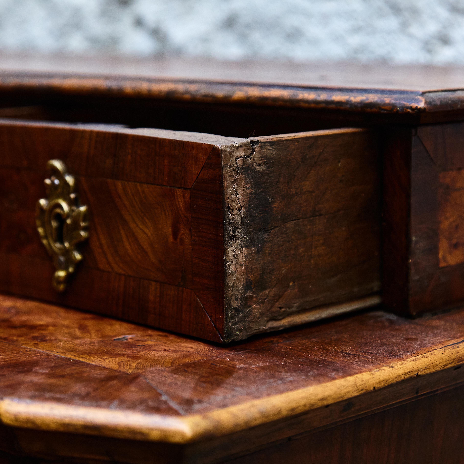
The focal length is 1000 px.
the ornate brass hardware at (61, 222) depth value - 51.7 cm
est. distance the ornate brass hardware at (61, 222) to the keyhole at (58, 228) - 1.0 cm
width across the ornate brass hardware at (61, 222) - 2.5 cm
the ornate brass hardware at (61, 222) max extent - 6.5 cm
length of the keyhole at (58, 228) - 1.7 cm
the keyhole at (58, 228) range from camera - 50.7 cm
